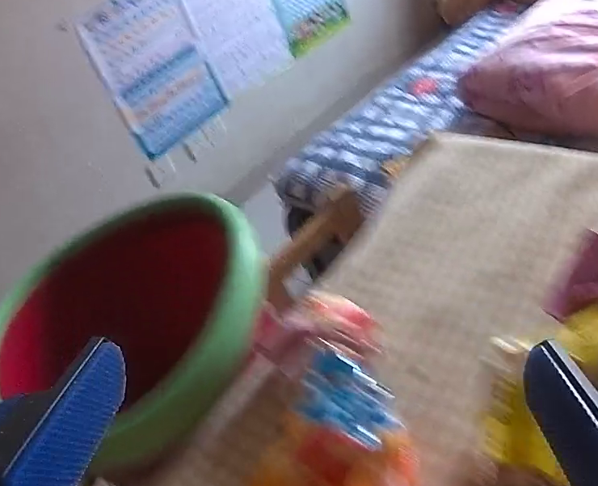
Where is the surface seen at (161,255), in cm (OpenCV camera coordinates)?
(-12.1, 1.2, 42.6)

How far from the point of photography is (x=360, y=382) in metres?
0.213

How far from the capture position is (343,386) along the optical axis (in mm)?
210

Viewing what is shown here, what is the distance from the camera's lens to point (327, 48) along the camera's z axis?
208.3 cm

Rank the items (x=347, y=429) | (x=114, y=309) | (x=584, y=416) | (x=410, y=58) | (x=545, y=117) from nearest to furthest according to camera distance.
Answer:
(x=584, y=416)
(x=347, y=429)
(x=114, y=309)
(x=545, y=117)
(x=410, y=58)

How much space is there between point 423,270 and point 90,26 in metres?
1.473

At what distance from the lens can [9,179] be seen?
4.422ft

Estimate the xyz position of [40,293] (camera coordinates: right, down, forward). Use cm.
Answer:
(-22.9, 4.7, 39.7)

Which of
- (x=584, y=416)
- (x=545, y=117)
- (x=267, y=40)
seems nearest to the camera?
(x=584, y=416)

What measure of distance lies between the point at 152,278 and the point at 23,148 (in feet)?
3.975

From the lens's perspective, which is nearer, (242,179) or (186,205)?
(186,205)

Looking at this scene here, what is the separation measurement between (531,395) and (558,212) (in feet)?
0.825

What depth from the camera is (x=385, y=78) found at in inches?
93.73

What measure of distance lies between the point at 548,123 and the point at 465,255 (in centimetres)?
67.5

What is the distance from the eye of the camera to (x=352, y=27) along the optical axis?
2.146m

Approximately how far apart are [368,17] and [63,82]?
1.470 metres

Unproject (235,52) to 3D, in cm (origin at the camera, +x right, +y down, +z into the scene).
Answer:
(-24.6, -71.6, 177.5)

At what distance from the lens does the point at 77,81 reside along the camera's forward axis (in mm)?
1412

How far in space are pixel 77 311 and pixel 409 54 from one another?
2.422m

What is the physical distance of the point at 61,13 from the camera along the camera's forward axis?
1.301 m

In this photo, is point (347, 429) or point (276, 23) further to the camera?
point (276, 23)

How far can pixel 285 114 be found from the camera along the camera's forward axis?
201.9 cm

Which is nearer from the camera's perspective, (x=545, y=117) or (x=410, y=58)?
(x=545, y=117)
